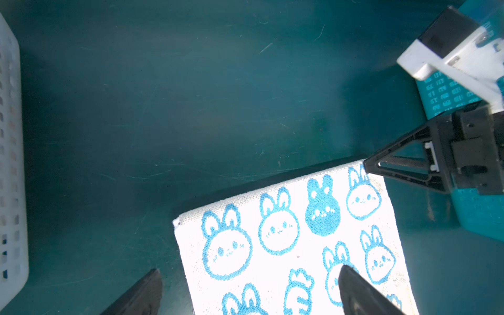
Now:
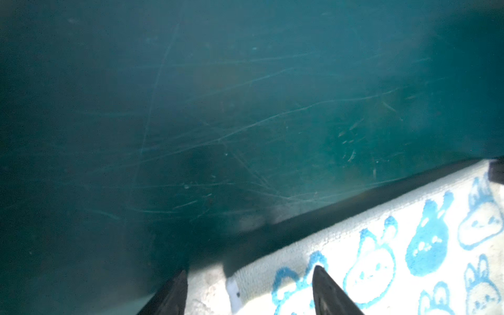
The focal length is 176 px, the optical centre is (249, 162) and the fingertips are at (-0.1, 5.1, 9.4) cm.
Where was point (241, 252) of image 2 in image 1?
[189, 206]
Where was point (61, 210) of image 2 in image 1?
[84, 173]
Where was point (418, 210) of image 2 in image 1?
[304, 185]
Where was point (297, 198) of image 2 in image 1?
[226, 176]
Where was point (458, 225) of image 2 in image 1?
[345, 200]
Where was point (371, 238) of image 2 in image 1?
[269, 198]
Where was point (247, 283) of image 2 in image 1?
[185, 217]
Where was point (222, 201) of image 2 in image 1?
[177, 174]
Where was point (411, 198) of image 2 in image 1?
[299, 177]
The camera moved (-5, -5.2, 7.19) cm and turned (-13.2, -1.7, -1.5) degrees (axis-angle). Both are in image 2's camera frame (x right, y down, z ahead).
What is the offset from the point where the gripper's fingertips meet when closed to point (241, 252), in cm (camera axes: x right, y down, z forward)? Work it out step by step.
In image 1: (189, 206)
Lens distortion: small
Without the rotation = (189, 206) rotated by (13.2, 1.7, 1.5) degrees = (196, 163)
Parallax in y = 163 − 252 = -89 px
Pixels from centre = 163 − 162 = 1 px
Depth = (focal length × move down − pixels from centre × move ahead) ÷ parallax = (176 × (-5.2) − 1 × 7.19) ÷ (-89) = (-915.2 − 7.19) ÷ (-89) = -922.39 ÷ (-89) = 10.4 cm
Right of the camera ≈ -0.5 cm
Down from the camera ≈ 4.9 cm
From the fingertips = (right, down, depth) − fingertips = (-0.5, 4.9, 10.4) − (-0.1, 5.1, 9.4) = (-0.4, -0.2, 1.0) cm
Is that point where the fingertips would close? maybe
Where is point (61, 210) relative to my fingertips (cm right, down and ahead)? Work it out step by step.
In image 1: (84, 173)
Lens distortion: small
Without the rotation = (84, 173) rotated by (13.2, 1.7, 1.5) degrees = (92, 128)
Parallax in y = 128 − 210 = -82 px
Pixels from centre = 128 − 162 = -34 px
Depth = (focal length × move down − pixels from centre × move ahead) ÷ parallax = (176 × (-5.2) − (-34) × 7.19) ÷ (-82) = (-915.2 − (-244.46)) ÷ (-82) = -670.74 ÷ (-82) = 8.2 cm
Right of the camera = (x − centre x) × depth ÷ focal length = (61 − 249) × 8.2 ÷ 176 = -8.8 cm
Down from the camera = (y − centre y) × depth ÷ focal length = (210 − 162) × 8.2 ÷ 176 = 2.2 cm
From the fingertips = (right, down, depth) − fingertips = (-8.8, 2.2, 8.2) − (-0.1, 5.1, 9.4) = (-8.7, -2.9, -1.2) cm
Is that point where the fingertips would close? no
